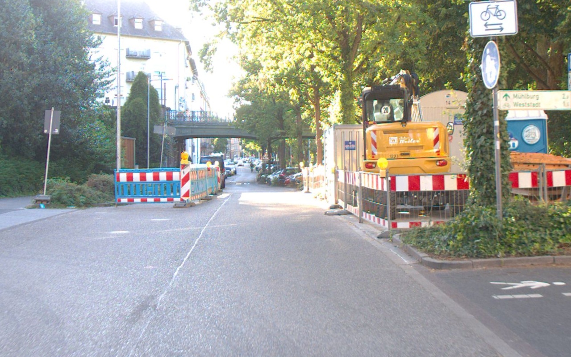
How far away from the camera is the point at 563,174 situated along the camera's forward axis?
11936 mm

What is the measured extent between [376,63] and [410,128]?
1547cm

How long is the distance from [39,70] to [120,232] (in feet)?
52.9

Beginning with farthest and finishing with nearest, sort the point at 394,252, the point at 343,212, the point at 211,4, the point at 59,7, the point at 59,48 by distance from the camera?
the point at 59,48 → the point at 59,7 → the point at 211,4 → the point at 343,212 → the point at 394,252

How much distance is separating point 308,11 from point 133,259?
13456mm

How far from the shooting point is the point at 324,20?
989 inches

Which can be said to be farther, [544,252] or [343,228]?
[343,228]

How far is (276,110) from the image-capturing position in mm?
56438

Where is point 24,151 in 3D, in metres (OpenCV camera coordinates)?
(-10.57, -1.02, 28.97)

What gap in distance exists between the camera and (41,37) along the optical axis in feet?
87.9

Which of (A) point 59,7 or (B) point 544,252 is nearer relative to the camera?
(B) point 544,252

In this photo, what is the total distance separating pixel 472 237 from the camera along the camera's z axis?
30.9ft

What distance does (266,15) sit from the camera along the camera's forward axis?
82.5 feet

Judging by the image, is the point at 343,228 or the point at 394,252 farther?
the point at 343,228

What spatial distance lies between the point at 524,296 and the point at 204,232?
708 cm

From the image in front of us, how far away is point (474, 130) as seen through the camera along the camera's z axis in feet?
33.7

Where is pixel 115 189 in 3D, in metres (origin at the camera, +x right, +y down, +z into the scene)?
(-5.79, 0.37, 24.45)

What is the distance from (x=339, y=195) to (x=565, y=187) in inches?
327

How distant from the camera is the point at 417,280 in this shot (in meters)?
8.20

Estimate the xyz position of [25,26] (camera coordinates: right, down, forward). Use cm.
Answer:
(-934, -520, 2547)

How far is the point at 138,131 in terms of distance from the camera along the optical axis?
5222 centimetres

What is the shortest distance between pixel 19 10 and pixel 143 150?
1044 inches

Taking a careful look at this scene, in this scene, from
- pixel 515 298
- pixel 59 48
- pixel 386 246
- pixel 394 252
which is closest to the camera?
pixel 515 298
